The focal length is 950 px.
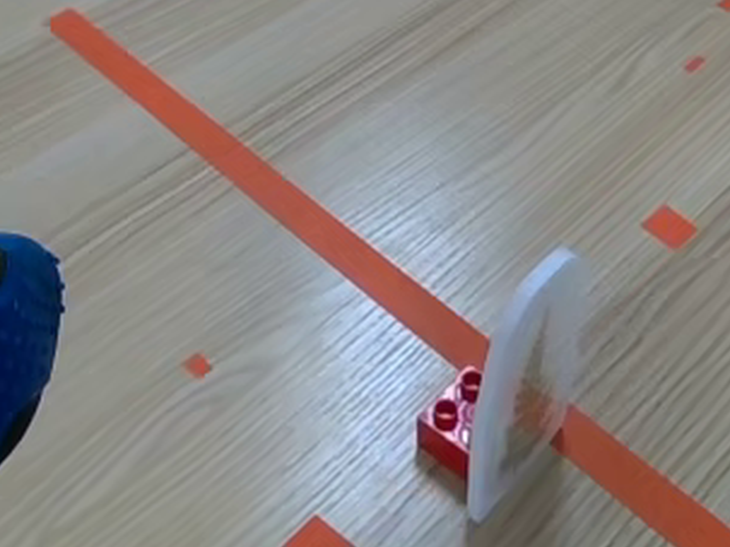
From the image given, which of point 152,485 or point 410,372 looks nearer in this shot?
point 152,485

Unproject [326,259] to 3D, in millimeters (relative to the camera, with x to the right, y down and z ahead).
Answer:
(-17, -7, 413)

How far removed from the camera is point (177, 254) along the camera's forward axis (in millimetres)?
414

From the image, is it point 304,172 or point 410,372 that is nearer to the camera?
point 410,372

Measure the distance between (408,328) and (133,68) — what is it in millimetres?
214

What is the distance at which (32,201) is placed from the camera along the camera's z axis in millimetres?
433

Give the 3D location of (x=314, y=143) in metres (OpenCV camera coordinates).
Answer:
(-0.024, -0.063, 0.457)

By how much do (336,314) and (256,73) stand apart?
159 millimetres

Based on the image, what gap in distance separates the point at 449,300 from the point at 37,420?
0.17 metres

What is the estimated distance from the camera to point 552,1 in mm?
530

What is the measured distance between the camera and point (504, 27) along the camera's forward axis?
51.4 cm

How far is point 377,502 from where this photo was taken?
1.127 feet

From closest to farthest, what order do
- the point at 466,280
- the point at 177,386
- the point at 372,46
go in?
the point at 177,386 → the point at 466,280 → the point at 372,46

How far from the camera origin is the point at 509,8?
1.721 ft

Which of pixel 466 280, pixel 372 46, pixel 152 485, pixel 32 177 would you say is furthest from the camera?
pixel 372 46

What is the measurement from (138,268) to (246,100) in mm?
115

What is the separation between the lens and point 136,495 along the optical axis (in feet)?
1.13

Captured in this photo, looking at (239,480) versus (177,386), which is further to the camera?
(177,386)

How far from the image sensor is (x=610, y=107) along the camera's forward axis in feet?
1.56

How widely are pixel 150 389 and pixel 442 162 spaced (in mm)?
173

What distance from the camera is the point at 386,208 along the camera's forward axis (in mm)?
431

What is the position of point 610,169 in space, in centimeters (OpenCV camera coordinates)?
(11.7, -4.9, 44.8)

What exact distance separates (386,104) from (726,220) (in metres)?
0.17
